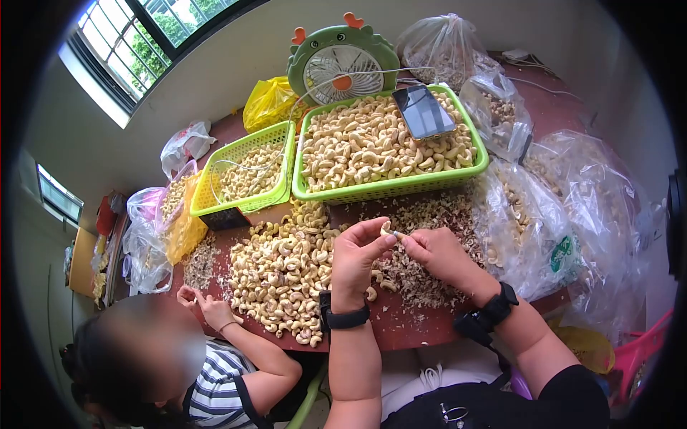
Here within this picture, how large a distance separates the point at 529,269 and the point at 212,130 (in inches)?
48.68

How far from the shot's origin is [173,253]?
1.681 feet

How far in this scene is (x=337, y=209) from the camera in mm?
451

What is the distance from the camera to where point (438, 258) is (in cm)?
27.0

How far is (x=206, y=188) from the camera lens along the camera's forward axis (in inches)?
22.12

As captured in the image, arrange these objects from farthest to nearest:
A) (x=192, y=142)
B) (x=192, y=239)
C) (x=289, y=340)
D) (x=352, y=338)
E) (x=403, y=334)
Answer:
1. (x=192, y=142)
2. (x=192, y=239)
3. (x=289, y=340)
4. (x=403, y=334)
5. (x=352, y=338)

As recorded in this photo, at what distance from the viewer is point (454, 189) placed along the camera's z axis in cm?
39.4

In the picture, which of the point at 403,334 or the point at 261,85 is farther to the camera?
the point at 261,85

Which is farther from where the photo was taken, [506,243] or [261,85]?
[261,85]

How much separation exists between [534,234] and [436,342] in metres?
0.227

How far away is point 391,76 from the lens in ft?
1.361

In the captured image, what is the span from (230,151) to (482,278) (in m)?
0.712

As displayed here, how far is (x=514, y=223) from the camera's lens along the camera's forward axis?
0.297 meters

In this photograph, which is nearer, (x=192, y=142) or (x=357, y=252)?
(x=357, y=252)

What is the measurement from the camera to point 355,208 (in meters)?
0.442

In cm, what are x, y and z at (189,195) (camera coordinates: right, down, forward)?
(-48.5, -9.1, 53.4)

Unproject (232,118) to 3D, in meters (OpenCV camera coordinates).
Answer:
(-0.561, -0.511, 0.852)

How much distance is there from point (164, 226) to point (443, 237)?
87.6cm

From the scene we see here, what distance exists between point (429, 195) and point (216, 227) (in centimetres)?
56.7

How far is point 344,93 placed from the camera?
18.09 inches

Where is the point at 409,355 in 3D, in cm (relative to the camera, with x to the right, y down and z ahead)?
(13.5, 29.6, 42.3)

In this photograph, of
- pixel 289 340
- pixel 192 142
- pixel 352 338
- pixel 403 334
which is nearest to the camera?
pixel 352 338

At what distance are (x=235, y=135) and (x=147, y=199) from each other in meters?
0.542
